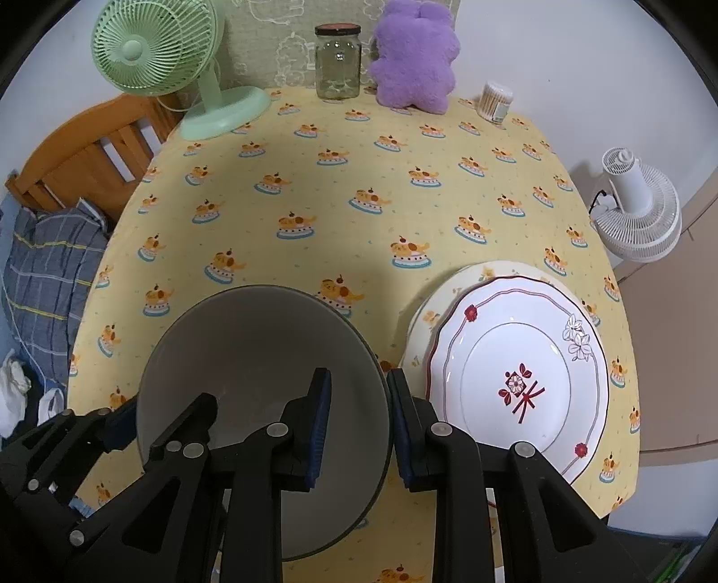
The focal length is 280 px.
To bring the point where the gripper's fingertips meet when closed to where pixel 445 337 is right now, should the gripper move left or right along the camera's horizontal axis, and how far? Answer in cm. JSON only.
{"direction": "right", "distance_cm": 5.7}

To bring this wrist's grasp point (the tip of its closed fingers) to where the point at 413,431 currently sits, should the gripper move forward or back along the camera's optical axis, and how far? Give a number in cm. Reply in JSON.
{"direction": "back", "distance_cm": 5.2}

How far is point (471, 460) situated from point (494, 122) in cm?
54.1

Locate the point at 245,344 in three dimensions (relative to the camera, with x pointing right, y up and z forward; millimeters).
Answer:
(-59, -20, 137)

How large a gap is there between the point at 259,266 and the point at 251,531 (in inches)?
9.20

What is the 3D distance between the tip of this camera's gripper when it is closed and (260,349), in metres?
0.055

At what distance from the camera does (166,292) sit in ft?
0.768

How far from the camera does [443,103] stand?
346 millimetres

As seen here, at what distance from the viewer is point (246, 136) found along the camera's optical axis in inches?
12.97

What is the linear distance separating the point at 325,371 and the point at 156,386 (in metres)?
0.091

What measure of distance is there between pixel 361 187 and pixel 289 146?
5.07 inches

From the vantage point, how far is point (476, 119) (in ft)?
1.220

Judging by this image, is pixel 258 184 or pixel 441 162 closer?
pixel 258 184

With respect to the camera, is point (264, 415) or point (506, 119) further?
point (506, 119)

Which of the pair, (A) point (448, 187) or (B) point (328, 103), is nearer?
(A) point (448, 187)

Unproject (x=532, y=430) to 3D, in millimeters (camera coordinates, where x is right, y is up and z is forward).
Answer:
(140, -98, 172)

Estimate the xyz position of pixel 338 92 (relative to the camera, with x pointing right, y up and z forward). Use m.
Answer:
(-0.031, 0.358, 0.357)

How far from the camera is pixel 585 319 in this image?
18.3 cm

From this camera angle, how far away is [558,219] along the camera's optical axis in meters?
0.293

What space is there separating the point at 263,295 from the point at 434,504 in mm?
200

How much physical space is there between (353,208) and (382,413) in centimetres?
22.7

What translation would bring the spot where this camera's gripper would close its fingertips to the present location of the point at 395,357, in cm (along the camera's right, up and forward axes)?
(3.0, -0.4, 9.0)

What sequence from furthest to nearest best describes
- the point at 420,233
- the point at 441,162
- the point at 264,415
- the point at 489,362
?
the point at 441,162, the point at 420,233, the point at 489,362, the point at 264,415

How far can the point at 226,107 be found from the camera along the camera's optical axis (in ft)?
1.106

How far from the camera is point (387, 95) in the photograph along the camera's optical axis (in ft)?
1.134

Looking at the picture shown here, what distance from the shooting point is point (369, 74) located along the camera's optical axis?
13.10 inches

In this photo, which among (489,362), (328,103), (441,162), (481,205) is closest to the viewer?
(489,362)
